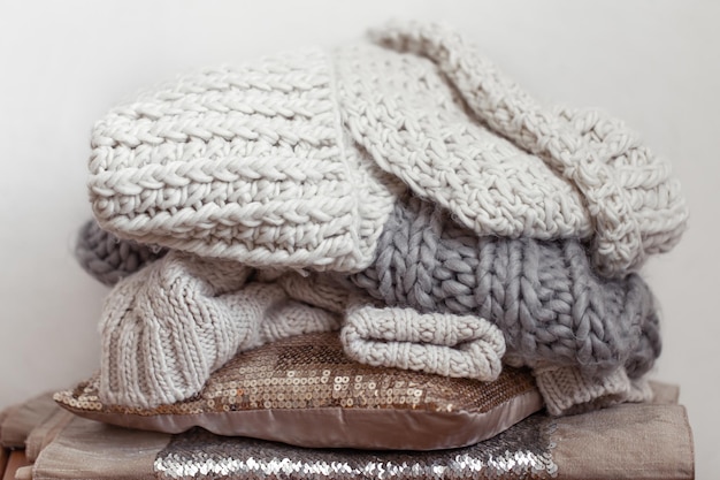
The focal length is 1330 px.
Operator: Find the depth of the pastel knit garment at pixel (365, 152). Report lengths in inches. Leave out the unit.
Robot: 43.9
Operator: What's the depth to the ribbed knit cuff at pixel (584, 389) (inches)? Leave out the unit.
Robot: 44.3
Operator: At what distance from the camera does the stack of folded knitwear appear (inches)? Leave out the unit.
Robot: 43.0
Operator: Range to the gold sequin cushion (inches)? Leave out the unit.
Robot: 42.6
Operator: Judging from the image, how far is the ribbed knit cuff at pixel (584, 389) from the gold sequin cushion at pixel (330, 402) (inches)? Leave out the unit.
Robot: 8.6
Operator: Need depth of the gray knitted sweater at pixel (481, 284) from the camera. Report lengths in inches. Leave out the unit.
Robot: 42.3
